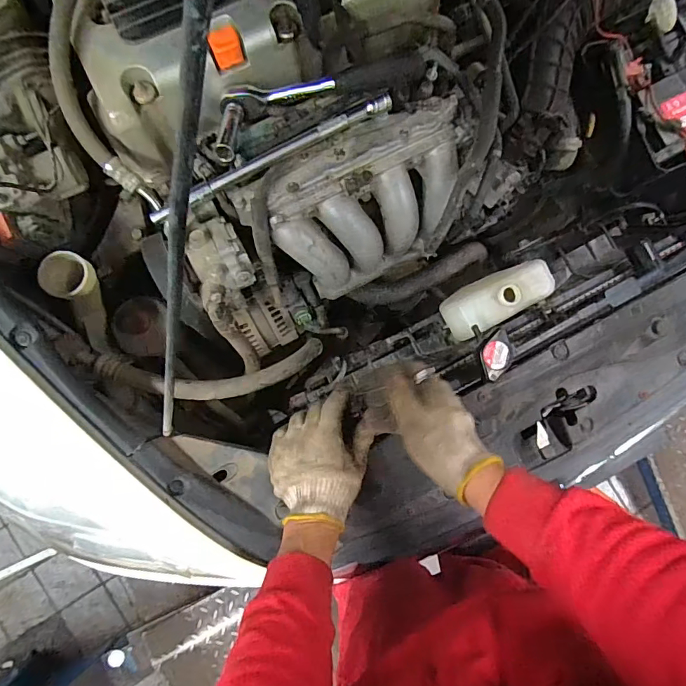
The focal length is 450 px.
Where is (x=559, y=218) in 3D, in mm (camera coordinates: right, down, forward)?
(496, -285, 1028)

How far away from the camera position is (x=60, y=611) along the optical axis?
1.37 metres

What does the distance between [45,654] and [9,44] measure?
1.64 meters

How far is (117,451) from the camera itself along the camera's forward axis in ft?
1.63

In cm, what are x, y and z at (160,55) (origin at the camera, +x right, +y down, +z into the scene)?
(-20.6, -32.4, 50.5)

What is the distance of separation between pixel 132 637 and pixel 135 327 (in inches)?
41.81

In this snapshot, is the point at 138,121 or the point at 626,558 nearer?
the point at 626,558

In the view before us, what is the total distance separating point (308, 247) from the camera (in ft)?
1.88

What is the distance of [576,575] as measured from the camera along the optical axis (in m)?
0.34

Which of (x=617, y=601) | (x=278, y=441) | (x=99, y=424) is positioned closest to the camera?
(x=617, y=601)

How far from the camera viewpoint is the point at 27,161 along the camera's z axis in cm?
52.8

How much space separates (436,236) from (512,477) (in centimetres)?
35.3

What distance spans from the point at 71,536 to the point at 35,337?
13.35 inches

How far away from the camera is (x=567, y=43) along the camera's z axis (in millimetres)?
583

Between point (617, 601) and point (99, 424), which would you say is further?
point (99, 424)

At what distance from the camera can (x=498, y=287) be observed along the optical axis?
64.2 centimetres

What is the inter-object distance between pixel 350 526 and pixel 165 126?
58.1 cm

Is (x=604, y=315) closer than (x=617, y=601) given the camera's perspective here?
No

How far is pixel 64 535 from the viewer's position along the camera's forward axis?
639 millimetres

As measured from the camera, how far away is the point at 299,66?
1.911 ft

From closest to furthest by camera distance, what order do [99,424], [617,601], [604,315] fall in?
[617,601] < [99,424] < [604,315]

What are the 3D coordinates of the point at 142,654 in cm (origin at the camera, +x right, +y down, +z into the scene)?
(-53.6, 83.0, 119.4)

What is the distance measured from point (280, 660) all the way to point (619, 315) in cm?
58.5
